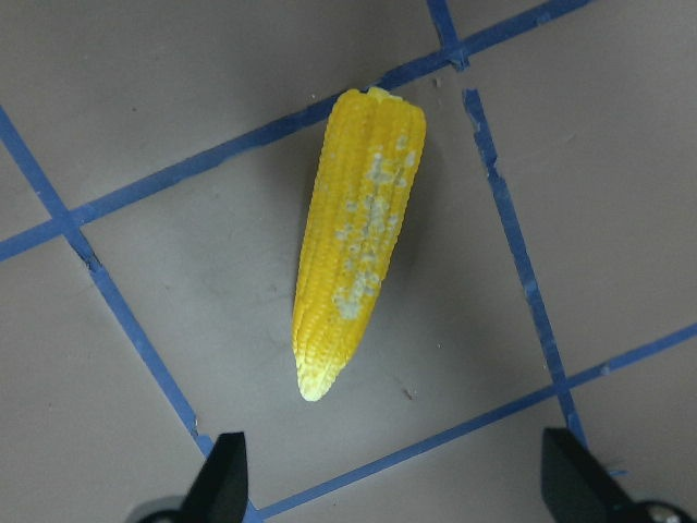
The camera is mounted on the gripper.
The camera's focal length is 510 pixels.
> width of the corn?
approximately 5.0cm
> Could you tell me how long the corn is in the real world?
approximately 17.9cm
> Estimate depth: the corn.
approximately 26.1cm
